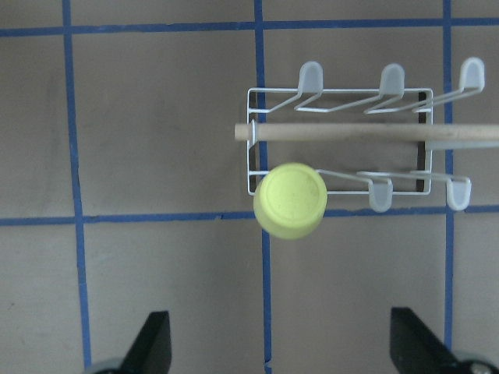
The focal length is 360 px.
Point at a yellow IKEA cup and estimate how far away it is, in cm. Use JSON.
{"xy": [290, 200], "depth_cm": 30.5}
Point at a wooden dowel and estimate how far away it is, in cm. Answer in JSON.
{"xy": [267, 132], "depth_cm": 28.5}
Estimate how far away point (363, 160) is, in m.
0.46
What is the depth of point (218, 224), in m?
0.47
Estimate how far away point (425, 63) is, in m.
0.45
